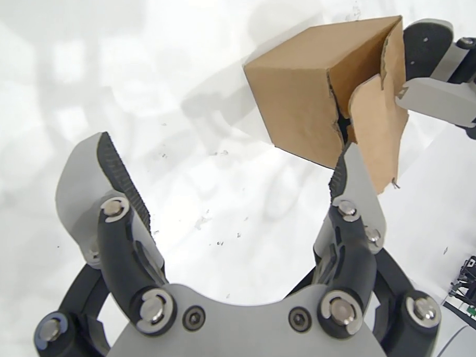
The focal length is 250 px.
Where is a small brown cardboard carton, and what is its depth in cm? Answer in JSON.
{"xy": [296, 88], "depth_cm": 16.0}
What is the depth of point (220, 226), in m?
0.232
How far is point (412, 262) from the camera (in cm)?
315.6
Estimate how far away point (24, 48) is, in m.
0.122
